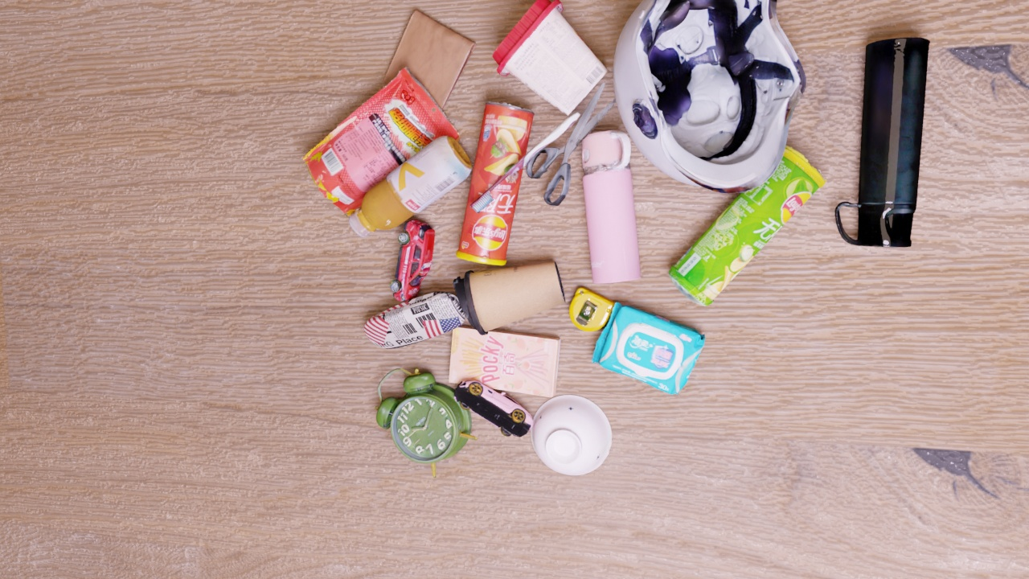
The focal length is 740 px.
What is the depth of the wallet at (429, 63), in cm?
105.0
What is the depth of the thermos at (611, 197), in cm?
97.4
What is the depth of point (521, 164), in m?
0.958
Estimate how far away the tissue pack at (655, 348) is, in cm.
99.7
